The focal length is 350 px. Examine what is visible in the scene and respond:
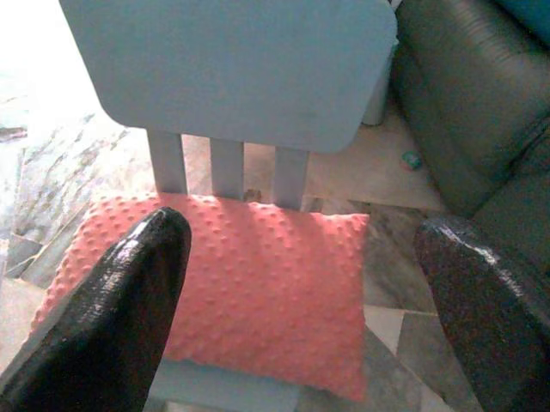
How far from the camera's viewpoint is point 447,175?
87.6 cm

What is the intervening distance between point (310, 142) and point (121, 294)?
413 millimetres

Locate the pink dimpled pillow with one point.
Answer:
(231, 283)

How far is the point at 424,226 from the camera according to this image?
0.321 feet

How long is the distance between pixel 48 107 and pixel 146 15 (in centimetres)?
107.0

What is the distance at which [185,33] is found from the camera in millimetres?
388

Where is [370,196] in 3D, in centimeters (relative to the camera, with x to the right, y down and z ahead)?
(27.7, -2.6, 101.1)

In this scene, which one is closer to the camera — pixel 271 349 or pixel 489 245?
pixel 489 245

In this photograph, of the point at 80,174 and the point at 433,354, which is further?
the point at 80,174

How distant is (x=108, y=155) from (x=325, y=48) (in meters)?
0.91

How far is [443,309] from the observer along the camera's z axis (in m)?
0.09

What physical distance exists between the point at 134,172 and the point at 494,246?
1088 millimetres

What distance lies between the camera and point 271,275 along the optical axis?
437mm

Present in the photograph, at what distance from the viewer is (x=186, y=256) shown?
98mm

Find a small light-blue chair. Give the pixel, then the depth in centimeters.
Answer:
[231,69], 40.7 centimeters

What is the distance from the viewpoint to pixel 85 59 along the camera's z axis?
1.402 feet

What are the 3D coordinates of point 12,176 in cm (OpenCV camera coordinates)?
(-77.8, -8.9, 103.1)

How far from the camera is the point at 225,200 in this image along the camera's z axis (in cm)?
52.4

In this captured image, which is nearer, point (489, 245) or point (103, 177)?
point (489, 245)
